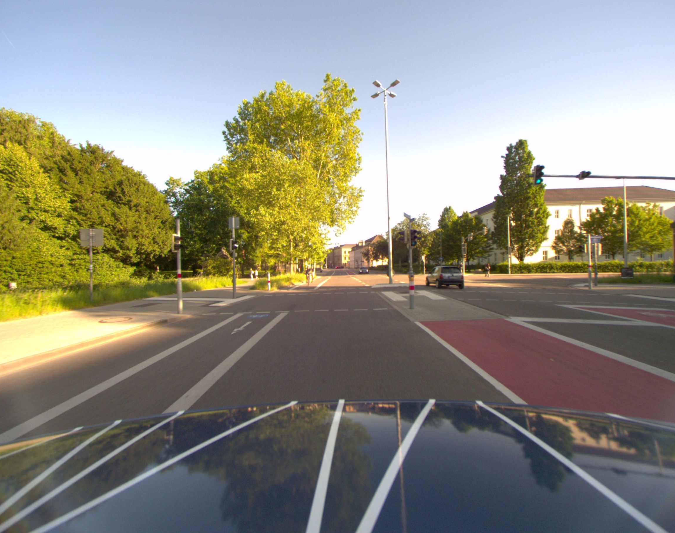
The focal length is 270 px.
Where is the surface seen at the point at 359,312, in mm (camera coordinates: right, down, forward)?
(776, 1611, 9292)

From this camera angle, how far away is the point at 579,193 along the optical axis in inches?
2108

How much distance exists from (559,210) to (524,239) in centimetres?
2113

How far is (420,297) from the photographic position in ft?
40.0

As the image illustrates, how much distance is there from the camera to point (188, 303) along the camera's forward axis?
1292 cm

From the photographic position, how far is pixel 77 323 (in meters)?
8.58

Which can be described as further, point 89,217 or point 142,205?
point 142,205

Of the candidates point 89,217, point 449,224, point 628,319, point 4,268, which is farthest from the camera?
point 449,224

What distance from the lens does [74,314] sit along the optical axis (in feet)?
34.0

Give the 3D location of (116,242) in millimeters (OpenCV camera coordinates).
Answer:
(-22508, -2393, 27777)

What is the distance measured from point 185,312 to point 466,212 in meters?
49.8

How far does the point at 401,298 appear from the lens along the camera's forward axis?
12160 millimetres

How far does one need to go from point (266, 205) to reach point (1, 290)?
19.9 metres

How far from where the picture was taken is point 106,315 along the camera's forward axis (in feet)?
32.9

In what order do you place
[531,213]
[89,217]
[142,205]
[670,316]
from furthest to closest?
1. [531,213]
2. [142,205]
3. [89,217]
4. [670,316]

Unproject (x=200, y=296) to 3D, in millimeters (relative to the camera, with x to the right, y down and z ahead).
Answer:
(-8188, 1791, 16211)

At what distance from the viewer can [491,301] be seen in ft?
35.9

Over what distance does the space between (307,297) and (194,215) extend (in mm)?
38734

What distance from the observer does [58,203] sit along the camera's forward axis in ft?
81.2

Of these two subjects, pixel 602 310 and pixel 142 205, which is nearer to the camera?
pixel 602 310

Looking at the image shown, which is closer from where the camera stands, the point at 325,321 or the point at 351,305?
the point at 325,321

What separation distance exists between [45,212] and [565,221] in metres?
65.4

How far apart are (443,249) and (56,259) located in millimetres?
51395
